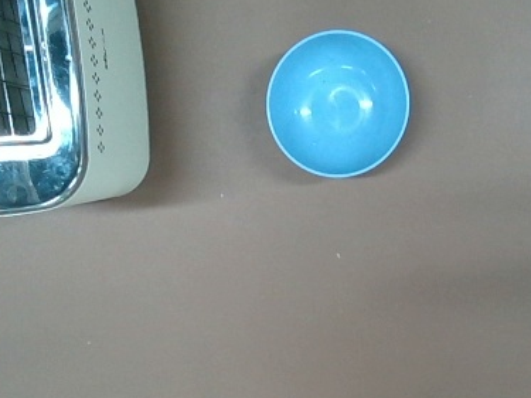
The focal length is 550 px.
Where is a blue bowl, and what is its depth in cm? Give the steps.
Pixel: (339, 92)
Opposite edges: (337, 30), (337, 176)
Apparent size = 176 - 30 = 146 px
Physical size ≈ 13.9 cm
Distance = focal length * physical size / apparent size = 550 * 13.9 / 146 = 52.4 cm
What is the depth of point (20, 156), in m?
0.408
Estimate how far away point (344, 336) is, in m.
0.612
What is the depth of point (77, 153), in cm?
40.8
